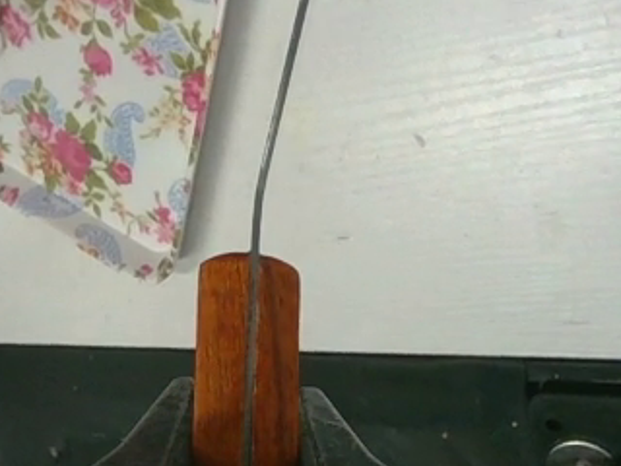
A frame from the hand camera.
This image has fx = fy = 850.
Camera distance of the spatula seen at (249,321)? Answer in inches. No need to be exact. 4
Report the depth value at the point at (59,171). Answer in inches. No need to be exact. 16
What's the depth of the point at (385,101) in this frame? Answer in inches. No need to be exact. 12
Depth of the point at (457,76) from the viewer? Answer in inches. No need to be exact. 12
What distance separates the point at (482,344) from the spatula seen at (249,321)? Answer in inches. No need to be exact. 10
